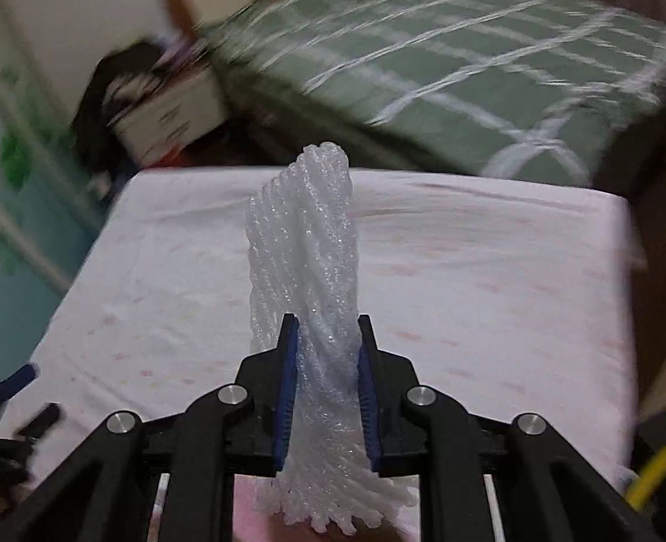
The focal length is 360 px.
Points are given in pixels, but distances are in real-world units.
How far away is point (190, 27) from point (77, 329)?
6.852 feet

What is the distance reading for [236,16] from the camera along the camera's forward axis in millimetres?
1706

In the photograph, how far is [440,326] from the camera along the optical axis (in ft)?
0.921

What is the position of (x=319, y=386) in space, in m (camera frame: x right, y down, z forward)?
(-0.005, 0.045, 0.134)

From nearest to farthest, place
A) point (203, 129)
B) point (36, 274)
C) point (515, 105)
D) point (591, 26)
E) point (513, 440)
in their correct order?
point (513, 440)
point (515, 105)
point (36, 274)
point (591, 26)
point (203, 129)

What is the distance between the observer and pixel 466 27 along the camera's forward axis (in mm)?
1075

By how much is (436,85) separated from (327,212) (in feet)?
2.857

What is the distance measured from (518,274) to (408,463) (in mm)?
260

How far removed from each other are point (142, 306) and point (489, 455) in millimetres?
393

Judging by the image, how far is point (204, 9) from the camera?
1.666m

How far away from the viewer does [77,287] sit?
0.419 m

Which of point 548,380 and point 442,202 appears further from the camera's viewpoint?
point 442,202

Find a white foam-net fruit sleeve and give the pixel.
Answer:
(307, 259)

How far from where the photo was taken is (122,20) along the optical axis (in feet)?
4.918

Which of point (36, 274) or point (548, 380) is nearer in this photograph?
point (548, 380)

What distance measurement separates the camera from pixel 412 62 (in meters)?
0.951

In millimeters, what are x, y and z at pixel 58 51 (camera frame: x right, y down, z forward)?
(-1638, -1255, 1375)

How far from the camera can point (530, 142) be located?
0.601 m
